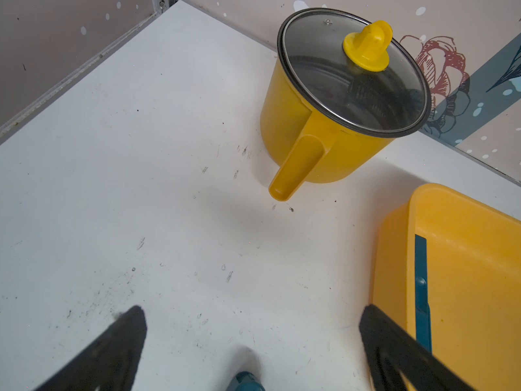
**Question:** Trimming the image upward from its lower edge, which of the handle seen at 319,133 or the yellow knob seen at 365,45 is the first to be trimmed off?
(A) the handle (B) the yellow knob
**Answer:** A

**Question:** Should someone who says the yellow knob seen at 365,45 appears right of the gripper in the wrist camera view be corrected?
(A) no (B) yes
**Answer:** A

